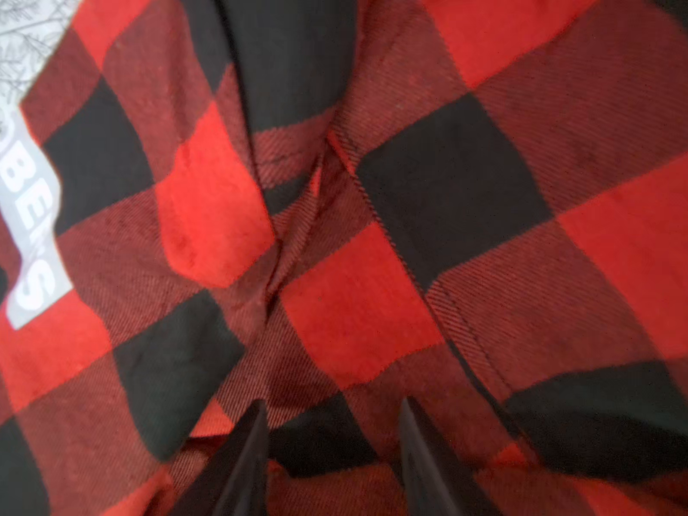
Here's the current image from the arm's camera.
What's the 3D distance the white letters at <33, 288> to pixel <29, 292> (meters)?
About 0.003 meters
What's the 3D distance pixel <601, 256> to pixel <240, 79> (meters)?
About 0.106 meters
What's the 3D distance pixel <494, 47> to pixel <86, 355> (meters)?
About 0.161 meters
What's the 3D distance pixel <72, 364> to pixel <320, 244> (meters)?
About 0.099 meters
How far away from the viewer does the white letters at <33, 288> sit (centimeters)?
About 10.8 centimeters
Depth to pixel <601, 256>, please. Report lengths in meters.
About 0.081 meters
